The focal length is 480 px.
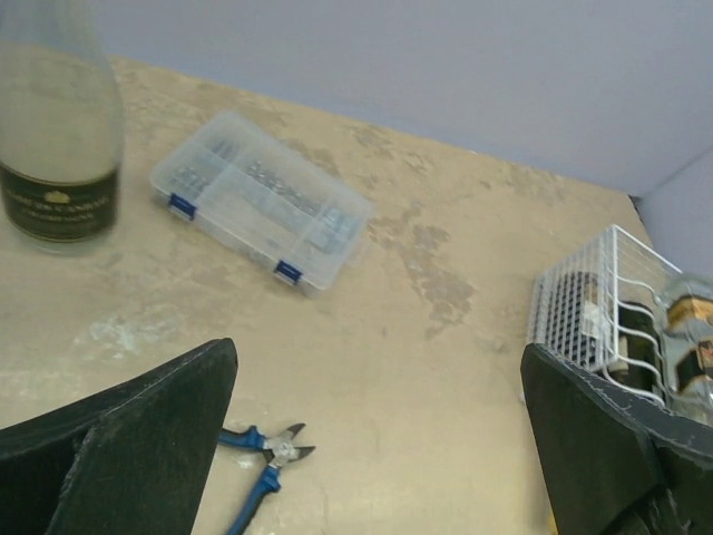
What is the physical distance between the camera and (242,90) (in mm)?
639

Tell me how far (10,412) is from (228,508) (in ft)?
0.574

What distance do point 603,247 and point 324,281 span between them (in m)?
0.340

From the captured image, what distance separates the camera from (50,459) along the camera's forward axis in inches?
2.90

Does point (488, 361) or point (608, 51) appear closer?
point (488, 361)

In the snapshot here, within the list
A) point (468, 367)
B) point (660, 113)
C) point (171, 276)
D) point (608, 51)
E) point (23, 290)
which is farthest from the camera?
point (660, 113)

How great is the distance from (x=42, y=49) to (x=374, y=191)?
1.326 ft

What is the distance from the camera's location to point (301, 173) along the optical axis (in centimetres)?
54.9

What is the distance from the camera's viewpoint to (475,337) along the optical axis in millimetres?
587

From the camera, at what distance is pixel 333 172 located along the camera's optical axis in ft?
2.070

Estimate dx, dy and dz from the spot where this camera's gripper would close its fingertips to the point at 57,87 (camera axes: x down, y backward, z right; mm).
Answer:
(-137, -168, -192)

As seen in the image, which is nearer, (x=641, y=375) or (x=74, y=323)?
(x=74, y=323)

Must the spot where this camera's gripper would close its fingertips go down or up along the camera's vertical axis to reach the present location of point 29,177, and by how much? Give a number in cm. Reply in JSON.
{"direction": "up", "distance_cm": 8.8}

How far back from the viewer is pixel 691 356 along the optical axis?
1.620 ft

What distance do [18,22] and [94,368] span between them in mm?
251

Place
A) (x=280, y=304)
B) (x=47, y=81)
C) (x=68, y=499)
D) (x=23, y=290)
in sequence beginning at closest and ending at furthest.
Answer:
1. (x=68, y=499)
2. (x=47, y=81)
3. (x=23, y=290)
4. (x=280, y=304)

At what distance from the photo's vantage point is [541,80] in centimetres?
69.1

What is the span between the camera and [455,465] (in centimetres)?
49.1

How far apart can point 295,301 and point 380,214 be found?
0.592ft

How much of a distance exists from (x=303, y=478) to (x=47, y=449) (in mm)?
388

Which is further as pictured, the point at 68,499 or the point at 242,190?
the point at 242,190

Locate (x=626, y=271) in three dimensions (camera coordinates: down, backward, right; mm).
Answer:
(5, -613, 363)

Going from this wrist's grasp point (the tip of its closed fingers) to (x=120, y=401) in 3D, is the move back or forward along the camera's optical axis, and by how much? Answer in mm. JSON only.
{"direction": "back", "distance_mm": 52}

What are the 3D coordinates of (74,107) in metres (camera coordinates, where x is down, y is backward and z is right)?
(-0.104, -0.329, -0.183)

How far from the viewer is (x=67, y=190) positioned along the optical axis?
1.220 feet

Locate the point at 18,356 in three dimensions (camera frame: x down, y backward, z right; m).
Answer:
(0.068, -0.393, -0.259)

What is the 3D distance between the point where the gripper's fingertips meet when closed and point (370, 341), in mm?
381
